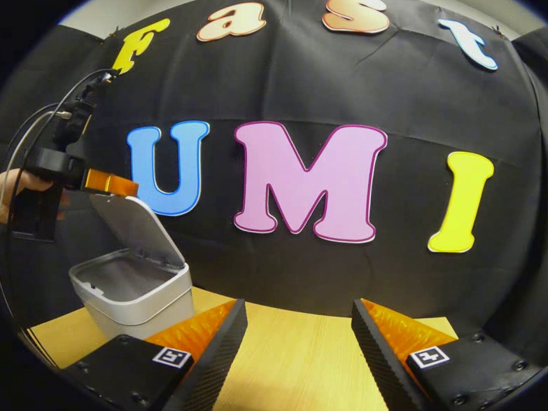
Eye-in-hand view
What's the range from the camera to the spot at pixel <300, 209>? Use cm.
Answer:
51.4 cm.
Depth estimate for the spot at pixel <153, 107>, please. Use cm.
Answer:
55.6 cm.
What's the depth to the spot at pixel <420, 346>? Use cm.
Answer:
6.5 cm.
How far does the spot at pixel <286, 73> lie from the point of view of this shot? Use cm.
Answer:
45.2 cm.
Estimate the real-world distance between the spot at pixel <420, 346> and the spot at pixel <357, 364>. Use cm.
Answer:
50.1 cm.
depth of the spot at pixel <430, 288>
Use cm.
Answer:
48.5 cm.
quick q: the spot at pixel <357, 172> under 80 cm from the cam?
Answer:
Yes.
How far does the camera sit from the spot at pixel <357, 364>? Use cm.
Answer:
38.1 cm.
